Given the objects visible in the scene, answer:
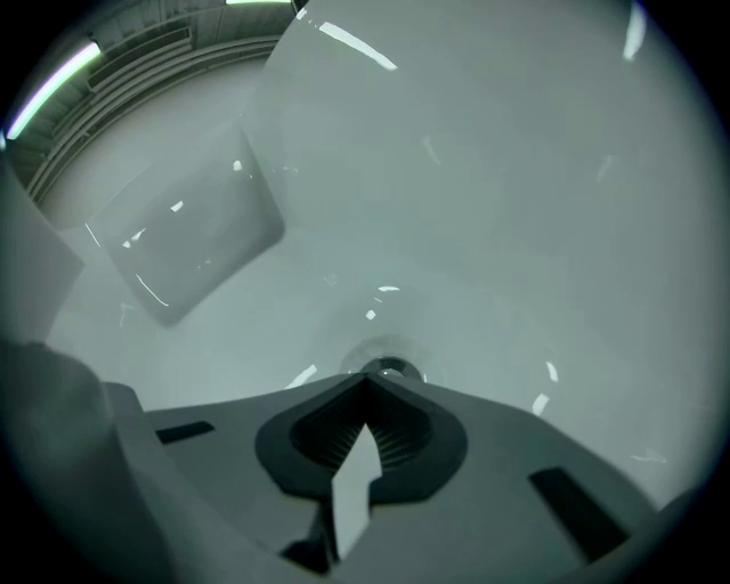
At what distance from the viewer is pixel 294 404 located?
5.9cm

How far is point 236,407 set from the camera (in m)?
0.049

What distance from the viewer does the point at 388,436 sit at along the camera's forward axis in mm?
78

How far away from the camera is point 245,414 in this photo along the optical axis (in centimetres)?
4.7

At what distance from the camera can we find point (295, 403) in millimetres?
60

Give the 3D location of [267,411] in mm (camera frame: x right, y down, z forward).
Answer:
(-36, 45, 51)

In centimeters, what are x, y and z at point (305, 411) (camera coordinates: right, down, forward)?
(-2.3, 4.6, 5.6)

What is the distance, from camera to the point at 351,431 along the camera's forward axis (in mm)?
87

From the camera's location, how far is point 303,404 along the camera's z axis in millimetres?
60

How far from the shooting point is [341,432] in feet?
0.254

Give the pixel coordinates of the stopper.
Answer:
[390,368]
